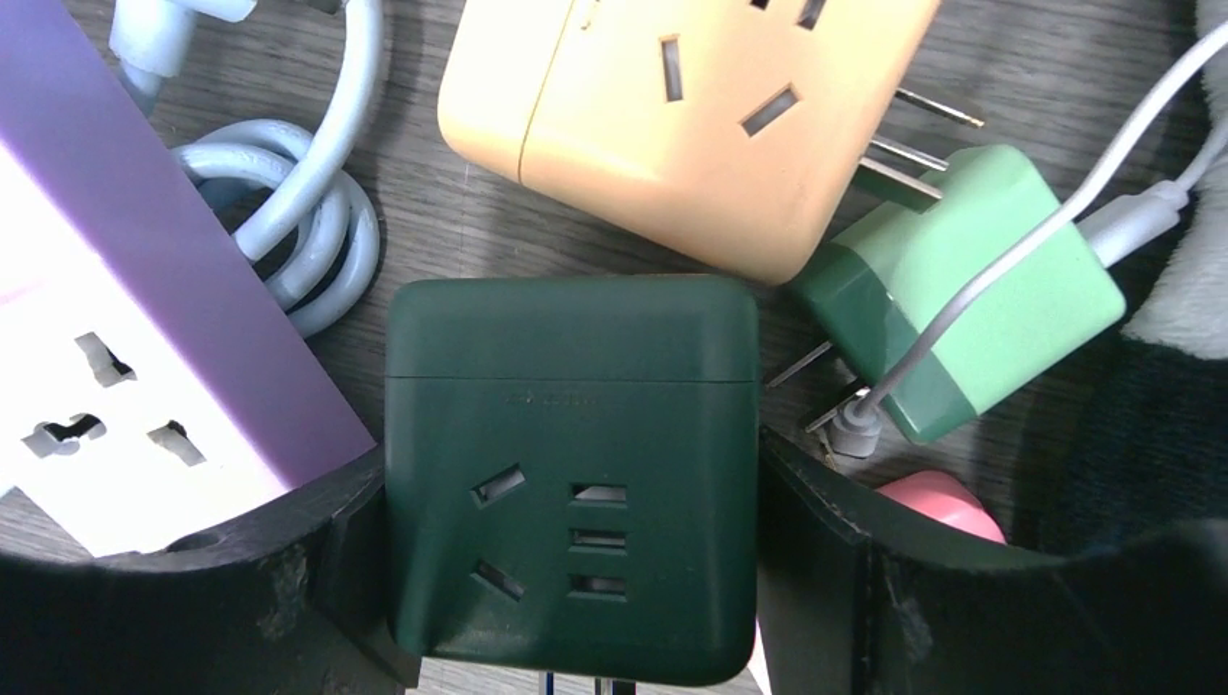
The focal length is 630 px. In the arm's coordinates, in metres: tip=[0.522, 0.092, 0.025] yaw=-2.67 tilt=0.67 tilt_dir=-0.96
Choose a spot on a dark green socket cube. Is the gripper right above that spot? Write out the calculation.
Dark green socket cube: at (572, 478)
Going straight down, the gripper lands at: (593, 430)
Offset right in the image ≈ 0.005 m, after correcting for the viewing angle (in raw pixels, the point is left of the landing spot)
Offset up in the image ≈ 0.014 m, after correcting for the viewing angle (in raw pixels, the point is below the landing spot)
Image right, in the arm's axes = (cos(yaw), sin(yaw)) = (cos(-2.67), sin(-2.67)) = (-0.891, -0.454)
Image up, in the arm's axes = (-sin(yaw), cos(yaw)) = (0.454, -0.891)
Move = offset right × image right + offset up × image up = 0.005 × (-0.891, -0.454) + 0.014 × (0.454, -0.891) = (0.002, -0.015) m
New position = tip + move = (0.522, 0.092) + (0.002, -0.015) = (0.524, 0.077) m
Distance to move = √(0.002² + (-0.015)²) = 0.015 m
Lined up (within 0.02 m)? 0.015 < 0.02, so yes
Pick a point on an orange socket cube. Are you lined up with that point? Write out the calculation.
Orange socket cube: at (681, 116)
Going straight down, the gripper lands at: (593, 430)
Offset right in the image ≈ 0.019 m
Offset up in the image ≈ 0.062 m
Image right, in the arm's axes = (cos(yaw), sin(yaw)) = (cos(-2.67), sin(-2.67)) = (-0.891, -0.454)
Image up, in the arm's axes = (-sin(yaw), cos(yaw)) = (0.454, -0.891)
Move = offset right × image right + offset up × image up = 0.019 × (-0.891, -0.454) + 0.062 × (0.454, -0.891) = (0.011, -0.064) m
New position = tip + move = (0.522, 0.092) + (0.011, -0.064) = (0.533, 0.028) m
Distance to move = √(0.011² + (-0.064)²) = 0.065 m
Lined up (within 0.02 m)? 0.065 ≥ 0.02, so no
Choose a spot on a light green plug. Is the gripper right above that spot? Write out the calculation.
Light green plug: at (1018, 316)
Going straight down, the gripper lands at: (593, 430)
Offset right in the image ≈ 0.079 m
Offset up in the image ≈ 0.032 m
Image right, in the arm's axes = (cos(yaw), sin(yaw)) = (cos(-2.67), sin(-2.67)) = (-0.891, -0.454)
Image up, in the arm's axes = (-sin(yaw), cos(yaw)) = (0.454, -0.891)
Move = offset right × image right + offset up × image up = 0.079 × (-0.891, -0.454) + 0.032 × (0.454, -0.891) = (-0.056, -0.064) m
New position = tip + move = (0.522, 0.092) + (-0.056, -0.064) = (0.466, 0.028) m
Distance to move = √((-0.056)² + (-0.064)²) = 0.085 m
Lined up (within 0.02 m)? 0.085 ≥ 0.02, so no
